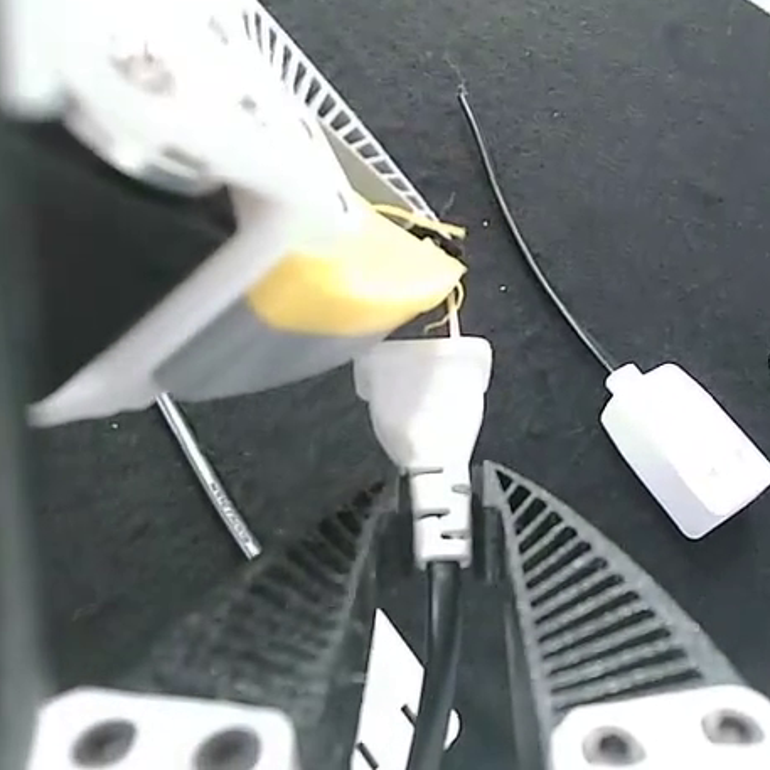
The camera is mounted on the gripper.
| the white plug at (689, 454) longest visible dimension | 5.4 cm |
| the white plug at (689, 454) aperture needed | 3.3 cm |
